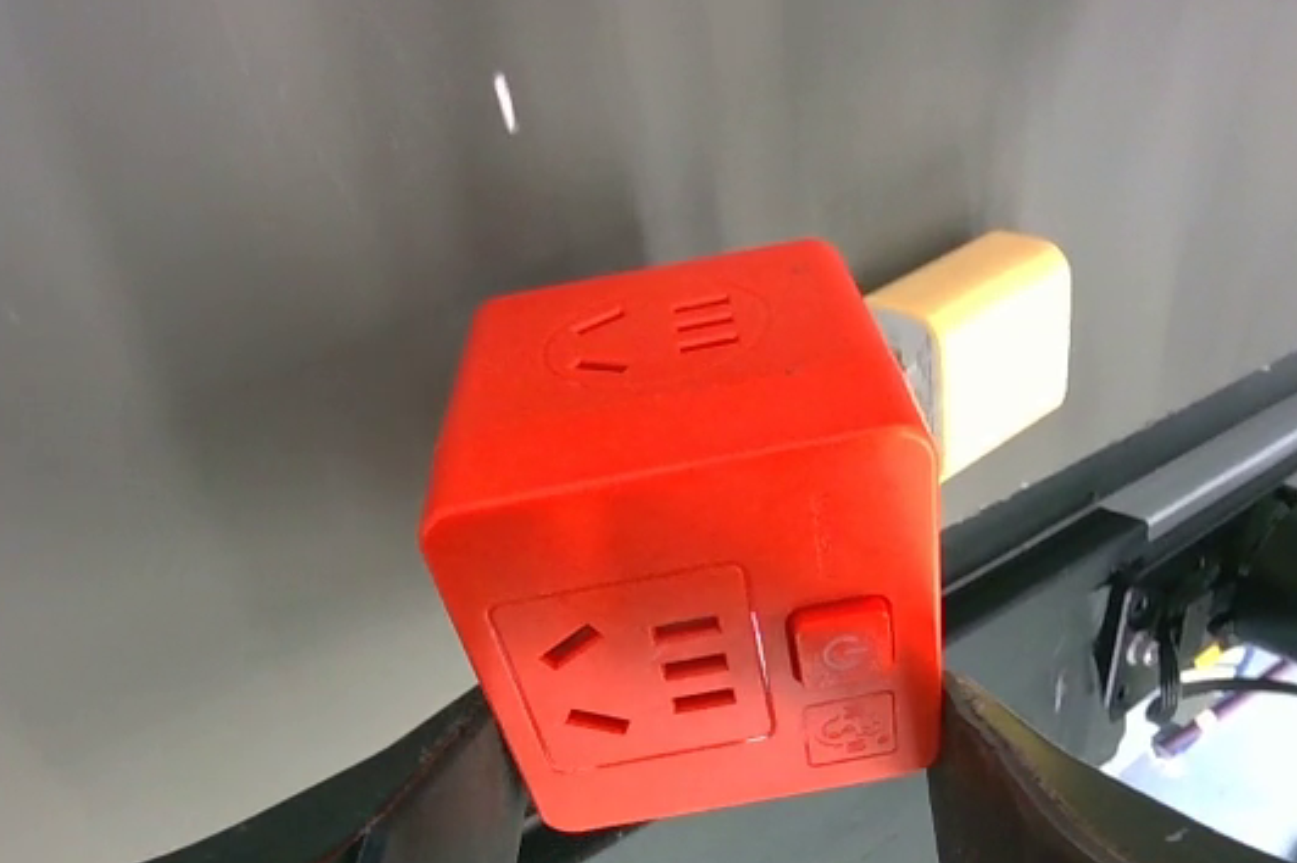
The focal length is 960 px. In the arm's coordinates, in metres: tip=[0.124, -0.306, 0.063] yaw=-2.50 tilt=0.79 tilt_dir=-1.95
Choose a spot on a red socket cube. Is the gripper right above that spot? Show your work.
Red socket cube: at (686, 527)
Going straight down, the gripper lands at: (725, 696)
Error right in the picture ≈ -0.019 m
Error up in the picture ≈ 0.042 m
Picture right, in the arm's axes = (cos(yaw), sin(yaw)) = (cos(-2.50), sin(-2.50)) = (-0.801, -0.598)
Picture up, in the arm's axes = (-sin(yaw), cos(yaw)) = (0.598, -0.801)
Move = error right · picture right + error up · picture up = -0.019 · (-0.801, -0.598) + 0.042 · (0.598, -0.801) = (0.040, -0.022) m
Target = tip + move = (0.124, -0.306) + (0.040, -0.022) = (0.164, -0.328) m
Length of the move = √(0.040² + (-0.022)²) = 0.046 m
Lined up (within 0.02 m)? 0.046 ≥ 0.02, so no
